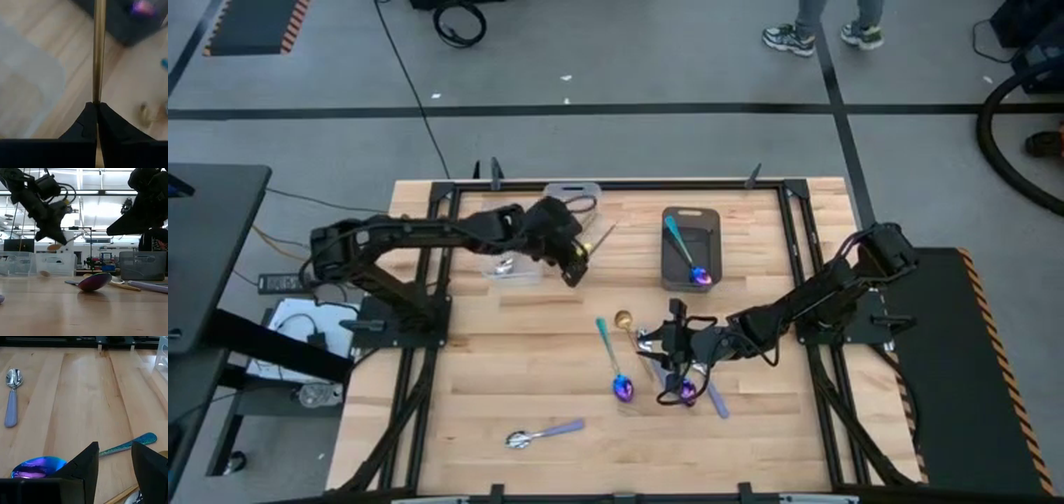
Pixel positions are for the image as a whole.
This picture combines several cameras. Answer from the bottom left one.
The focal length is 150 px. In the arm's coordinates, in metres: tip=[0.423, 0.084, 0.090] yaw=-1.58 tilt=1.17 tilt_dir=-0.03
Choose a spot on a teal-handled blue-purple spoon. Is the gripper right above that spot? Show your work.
Teal-handled blue-purple spoon: at (125, 447)
Going straight down, the gripper lands at: (107, 498)
Error right in the image ~ 0.026 m
Error up in the image ~ 0.071 m
Image right, in the arm's axes = (cos(yaw), sin(yaw)) = (cos(-1.58), sin(-1.58)) = (-0.009, -1.000)
Image up, in the arm's axes = (-sin(yaw), cos(yaw)) = (1.000, -0.009)
Move = error right * image right + error up * image up = 0.026 * (-0.009, -1.000) + 0.071 * (1.000, -0.009) = (0.071, -0.027) m
Target = tip + move = (0.423, 0.084) + (0.071, -0.027) = (0.494, 0.057) m
Length of the move = sqrt(0.071**2 + (-0.027)**2) = 0.076 m
Lined up (within 0.02 m)? 0.076 >= 0.02, so no
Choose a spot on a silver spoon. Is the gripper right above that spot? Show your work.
Silver spoon: at (12, 406)
Going straight down, the gripper lands at: (107, 498)
Error right in the image ~ -0.175 m
Error up in the image ~ 0.153 m
Image right, in the arm's axes = (cos(yaw), sin(yaw)) = (cos(-1.58), sin(-1.58)) = (-0.009, -1.000)
Image up, in the arm's axes = (-sin(yaw), cos(yaw)) = (1.000, -0.009)
Move = error right * image right + error up * image up = -0.175 * (-0.009, -1.000) + 0.153 * (1.000, -0.009) = (0.155, 0.174) m
Target = tip + move = (0.423, 0.084) + (0.155, 0.174) = (0.578, 0.258) m
Length of the move = sqrt(0.155**2 + 0.174**2) = 0.233 m
Lined up (within 0.02 m)? 0.233 >= 0.02, so no
